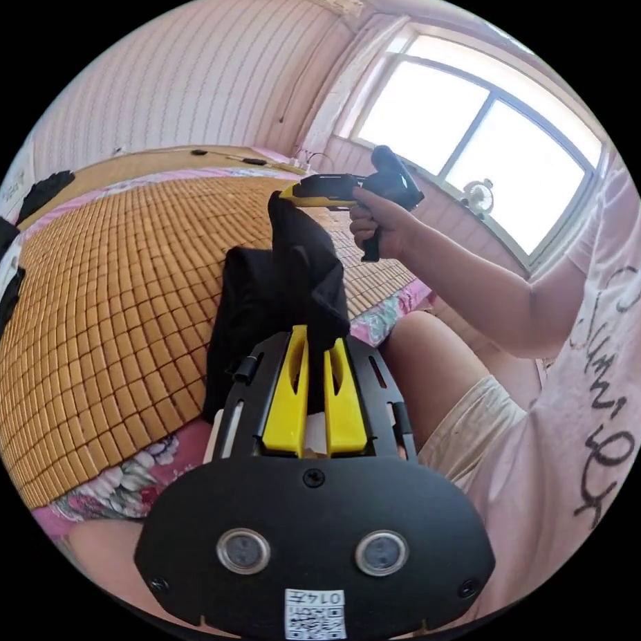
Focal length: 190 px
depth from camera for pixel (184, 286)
Roughly 0.322 meters
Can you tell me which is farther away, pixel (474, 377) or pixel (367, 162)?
Pixel (367, 162)
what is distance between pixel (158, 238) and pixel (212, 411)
Roughly 0.437 meters
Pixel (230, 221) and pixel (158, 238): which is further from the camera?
Pixel (230, 221)
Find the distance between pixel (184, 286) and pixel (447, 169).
Roughly 2.032 meters
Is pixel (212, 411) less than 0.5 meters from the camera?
Yes
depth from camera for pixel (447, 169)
Roughly 1.157 meters
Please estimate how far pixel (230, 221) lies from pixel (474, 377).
Roughly 0.740 meters
